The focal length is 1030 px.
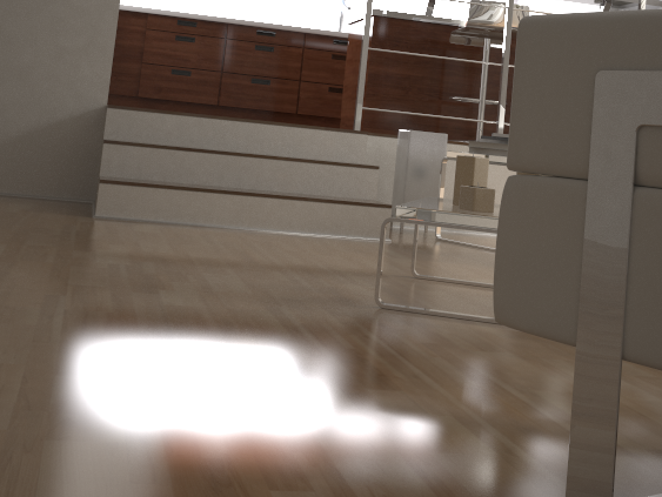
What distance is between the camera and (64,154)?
478 centimetres

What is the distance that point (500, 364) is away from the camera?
206 cm

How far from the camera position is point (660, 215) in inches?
44.4

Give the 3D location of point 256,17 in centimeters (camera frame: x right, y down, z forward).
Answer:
(-63, -191, 846)

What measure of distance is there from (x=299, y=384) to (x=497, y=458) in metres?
0.40

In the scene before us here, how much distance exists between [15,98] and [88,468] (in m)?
3.77

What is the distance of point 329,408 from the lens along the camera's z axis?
1.61 metres

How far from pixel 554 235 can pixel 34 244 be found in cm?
219

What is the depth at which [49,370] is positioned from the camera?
166 cm

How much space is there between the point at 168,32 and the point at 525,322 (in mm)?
6802

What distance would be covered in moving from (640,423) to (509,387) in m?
0.24

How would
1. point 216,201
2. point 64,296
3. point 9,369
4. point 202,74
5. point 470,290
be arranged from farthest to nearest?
1. point 202,74
2. point 216,201
3. point 470,290
4. point 64,296
5. point 9,369

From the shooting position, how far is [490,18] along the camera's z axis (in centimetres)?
587

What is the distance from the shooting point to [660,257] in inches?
44.5

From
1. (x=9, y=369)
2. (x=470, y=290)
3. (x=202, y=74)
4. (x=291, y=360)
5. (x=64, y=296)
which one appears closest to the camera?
(x=9, y=369)

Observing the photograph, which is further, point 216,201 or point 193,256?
point 216,201

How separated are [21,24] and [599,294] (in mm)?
4022

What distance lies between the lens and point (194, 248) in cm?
344

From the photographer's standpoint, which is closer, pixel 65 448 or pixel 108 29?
pixel 65 448

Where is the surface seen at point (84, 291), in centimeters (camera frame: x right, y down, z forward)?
(-55, 9, 239)

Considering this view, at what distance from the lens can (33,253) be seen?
2939 mm

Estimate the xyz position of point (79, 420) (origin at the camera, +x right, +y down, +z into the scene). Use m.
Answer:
(-0.33, 0.22, 1.42)

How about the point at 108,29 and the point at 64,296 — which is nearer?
the point at 64,296
